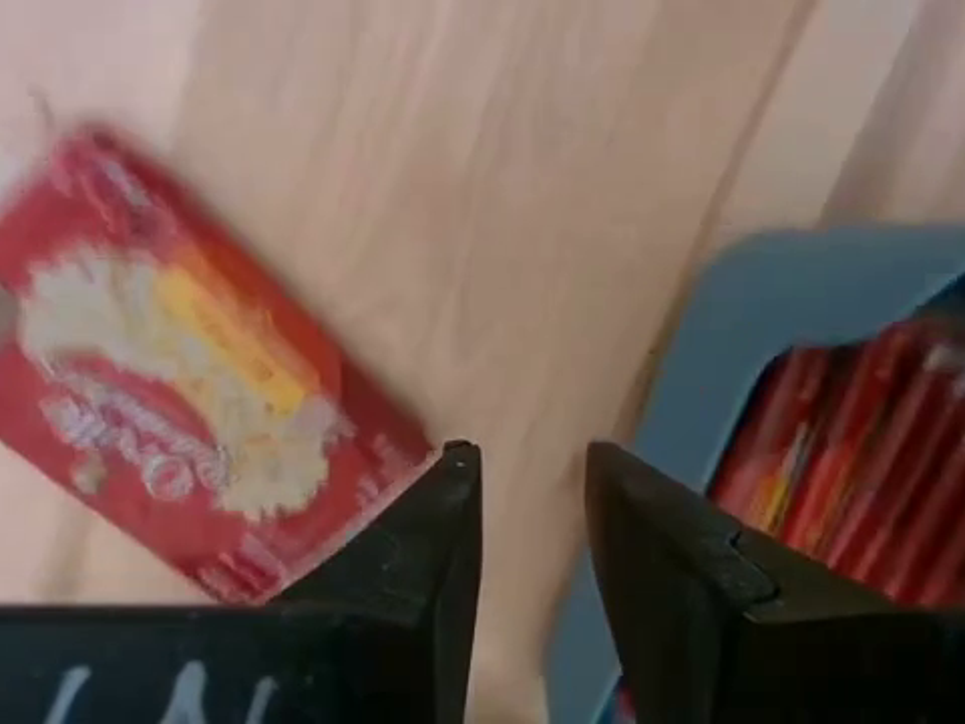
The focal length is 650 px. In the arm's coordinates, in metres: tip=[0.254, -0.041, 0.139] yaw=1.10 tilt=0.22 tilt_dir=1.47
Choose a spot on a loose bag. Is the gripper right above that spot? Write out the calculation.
Loose bag: pixel (133, 373)
Spot straight below the gripper: (428, 320)
Error right in the image ≈ -0.105 m
Error up in the image ≈ -0.013 m
Image right, in the arm's axes = (cos(yaw), sin(yaw)) = (cos(1.10), sin(1.10)) = (0.454, 0.891)
Image up, in the arm's axes = (-sin(yaw), cos(yaw)) = (-0.891, 0.454)
Move = error right × image right + error up × image up = -0.105 × (0.454, 0.891) + (-0.013) × (-0.891, 0.454) = (-0.036, -0.099) m
New position = tip + move = (0.254, -0.041) + (-0.036, -0.099) = (0.218, -0.140) m
Distance to move = √((-0.036)² + (-0.099)²) = 0.105 m
Lined up (within 0.02 m)? 0.105 ≥ 0.02, so no
